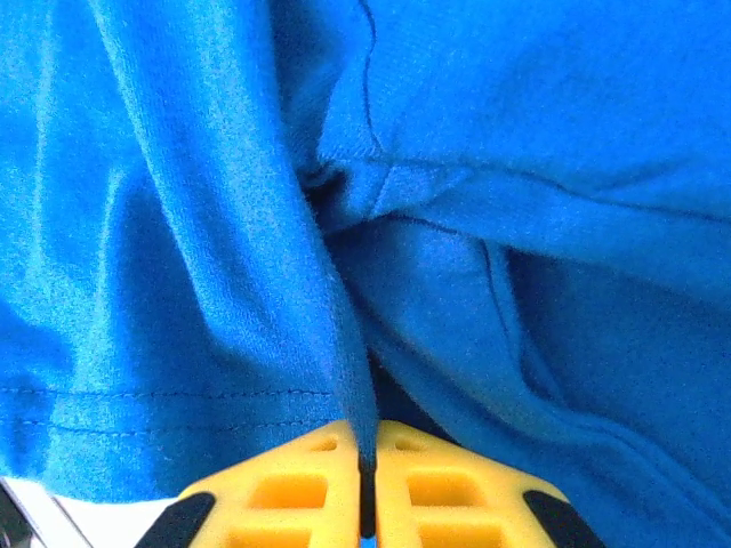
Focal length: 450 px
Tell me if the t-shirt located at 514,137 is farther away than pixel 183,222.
No.
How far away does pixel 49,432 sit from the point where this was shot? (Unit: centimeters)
11.3 centimeters.
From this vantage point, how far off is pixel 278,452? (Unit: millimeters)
75 millimeters.
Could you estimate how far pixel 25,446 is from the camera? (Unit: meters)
0.117 meters.
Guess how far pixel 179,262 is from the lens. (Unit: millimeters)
96 millimeters.
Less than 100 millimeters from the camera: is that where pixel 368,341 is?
Yes.
